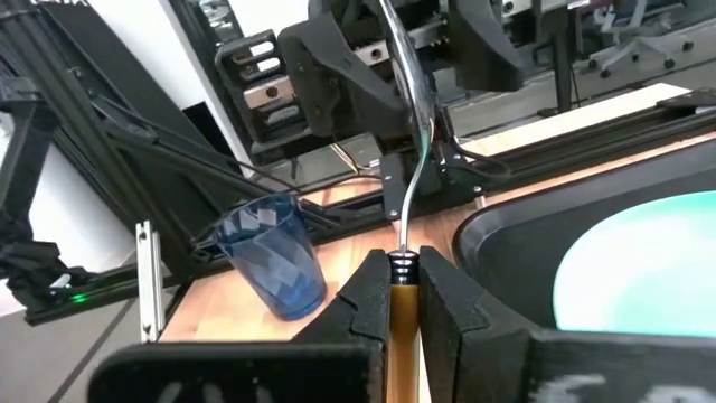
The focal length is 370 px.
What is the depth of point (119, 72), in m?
2.26
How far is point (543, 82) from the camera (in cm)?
340.2
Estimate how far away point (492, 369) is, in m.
0.05
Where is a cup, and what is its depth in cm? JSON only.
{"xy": [262, 240], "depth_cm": 32.5}
